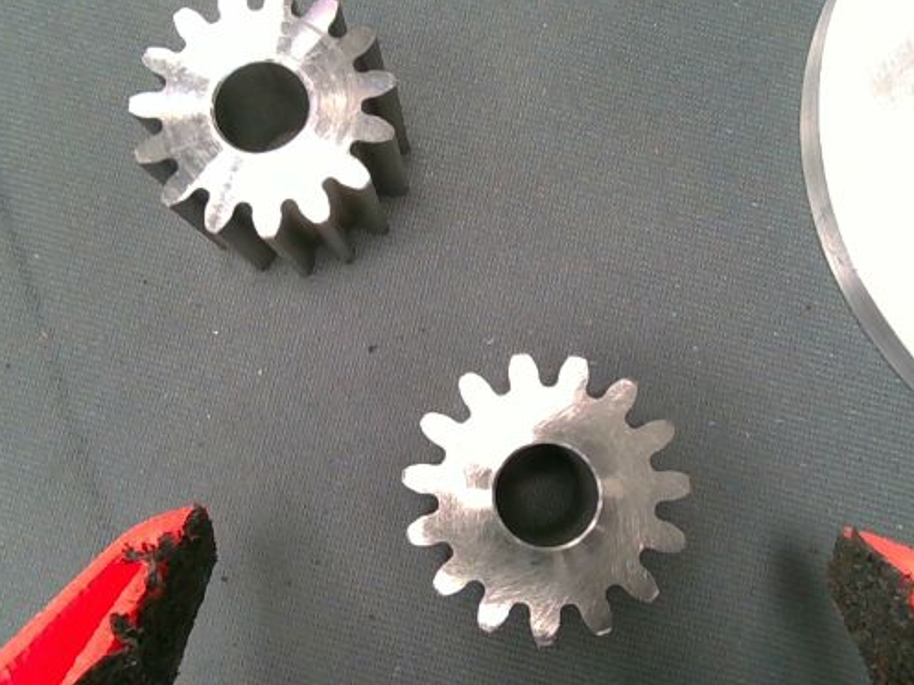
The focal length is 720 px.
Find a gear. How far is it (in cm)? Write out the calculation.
Pixel: (522, 568)
Opposite edges: (541, 645), (550, 385)
Size in pixels = sqrt((550 - 541)^2 + (645 - 385)^2) = 260 px
Real size ≈ 3.6 cm
Distance from the camera = focal length * real size / size in pixels = 720 * 3.6 / 260 = 10.0 cm
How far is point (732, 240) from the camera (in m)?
0.128
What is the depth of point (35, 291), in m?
0.128
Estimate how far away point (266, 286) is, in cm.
12.8
